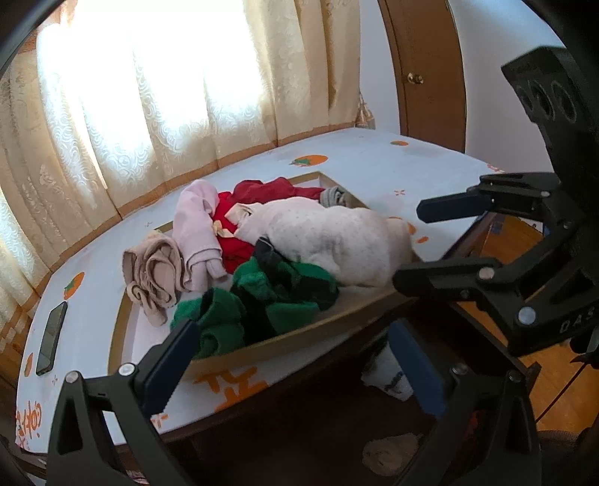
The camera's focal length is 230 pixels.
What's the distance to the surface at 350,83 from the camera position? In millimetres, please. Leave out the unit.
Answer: 590
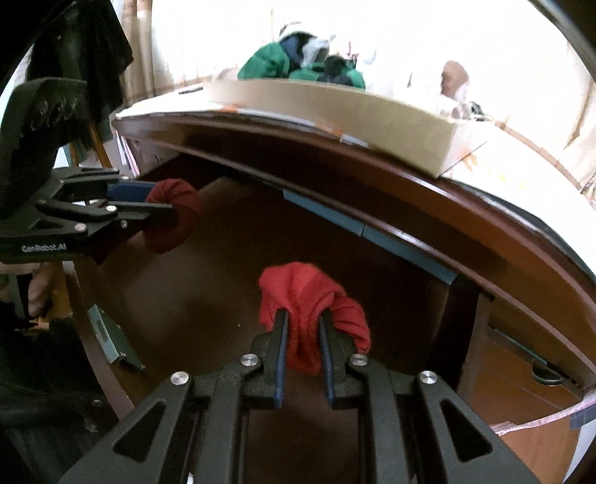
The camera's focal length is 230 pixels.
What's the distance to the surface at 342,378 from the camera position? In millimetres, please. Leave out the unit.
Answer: 72
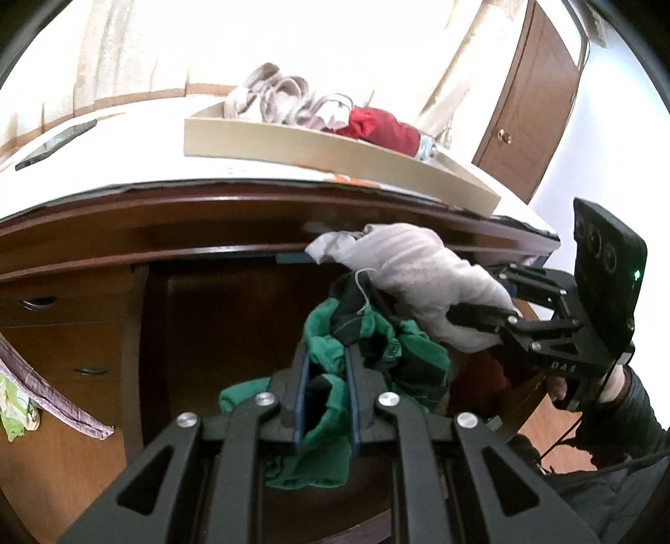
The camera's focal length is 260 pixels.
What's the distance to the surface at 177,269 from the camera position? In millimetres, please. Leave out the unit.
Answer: 272
